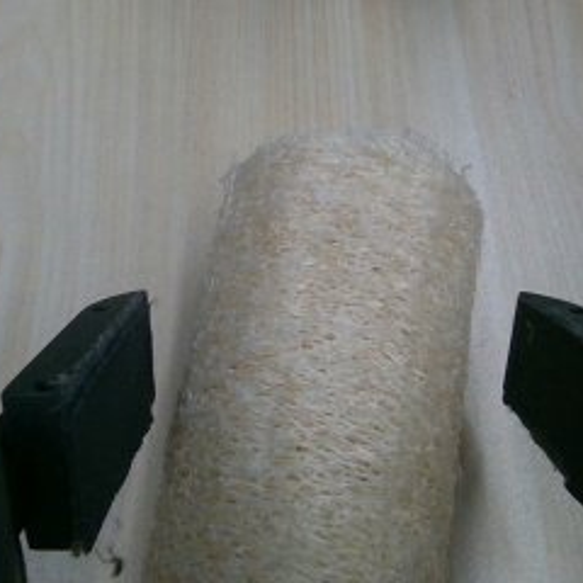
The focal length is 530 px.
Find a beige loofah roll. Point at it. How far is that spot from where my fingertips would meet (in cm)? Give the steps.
Where the fingertips would meet: pixel (329, 326), depth ~ 11.4 cm
Beige loofah roll: pixel (307, 496), depth ~ 6.7 cm
Forward = object depth - fingertip depth = 6.7 - 11.4 = -4.7 cm
Right of the fingertips ~ -0.7 cm
Down from the fingertips ~ 1.9 cm
Distance = sqrt(forward**2 + right**2 + down**2) = sqrt((-4.7)**2 + (-0.7)**2 + 1.9**2) = 5.1 cm
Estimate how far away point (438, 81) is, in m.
0.151
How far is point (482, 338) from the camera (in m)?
0.124
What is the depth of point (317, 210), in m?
0.080
